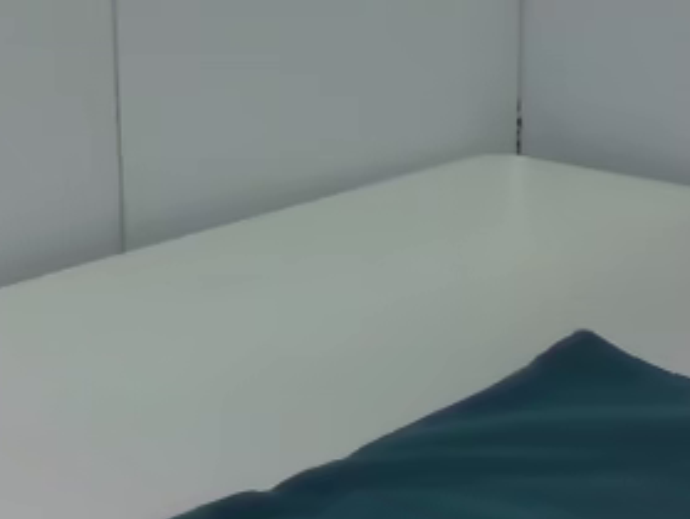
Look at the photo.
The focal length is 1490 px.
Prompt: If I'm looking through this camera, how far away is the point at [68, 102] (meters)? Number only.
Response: 0.923

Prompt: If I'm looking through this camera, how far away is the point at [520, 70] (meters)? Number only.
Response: 1.209

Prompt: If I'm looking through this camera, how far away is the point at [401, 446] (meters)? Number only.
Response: 0.658

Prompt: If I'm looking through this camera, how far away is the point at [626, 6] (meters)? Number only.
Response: 1.118

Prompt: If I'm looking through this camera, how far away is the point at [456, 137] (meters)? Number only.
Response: 1.182

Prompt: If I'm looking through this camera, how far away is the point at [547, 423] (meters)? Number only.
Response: 0.681

